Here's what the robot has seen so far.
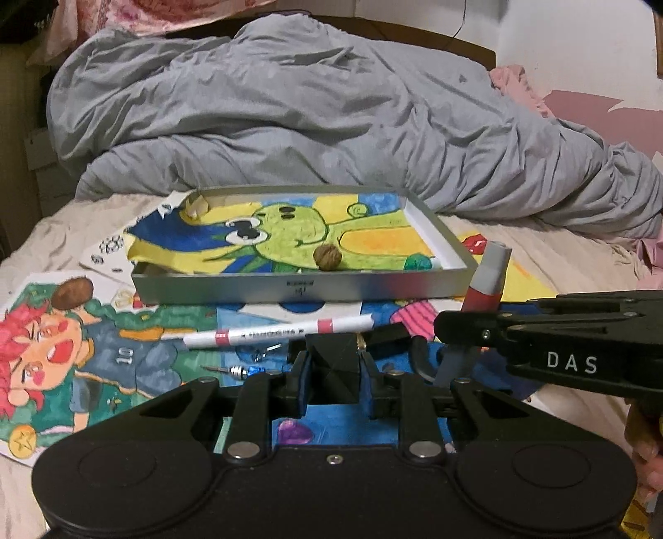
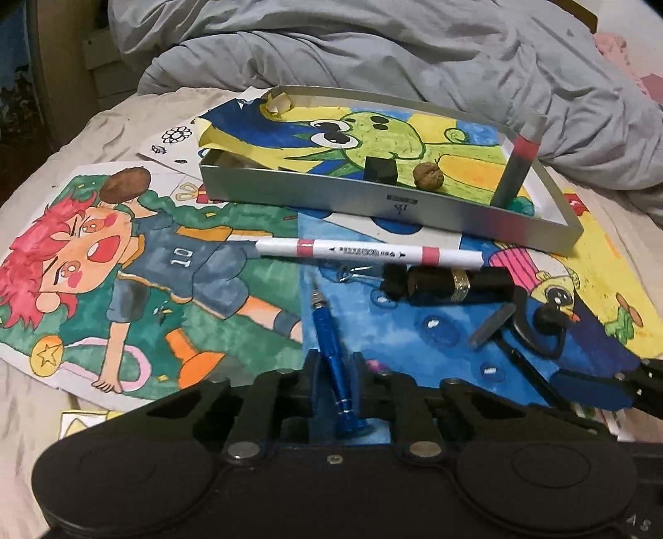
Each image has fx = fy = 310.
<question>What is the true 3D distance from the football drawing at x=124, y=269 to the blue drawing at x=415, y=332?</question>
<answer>0.214m</answer>
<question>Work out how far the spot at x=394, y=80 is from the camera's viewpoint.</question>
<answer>0.378m</answer>
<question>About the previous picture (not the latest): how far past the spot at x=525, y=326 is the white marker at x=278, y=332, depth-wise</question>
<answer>0.124m</answer>
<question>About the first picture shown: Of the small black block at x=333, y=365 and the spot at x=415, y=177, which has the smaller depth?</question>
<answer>the small black block at x=333, y=365</answer>
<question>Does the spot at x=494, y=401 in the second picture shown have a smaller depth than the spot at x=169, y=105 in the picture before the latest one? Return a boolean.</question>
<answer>true</answer>
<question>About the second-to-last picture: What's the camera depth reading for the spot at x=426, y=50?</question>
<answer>0.757m</answer>
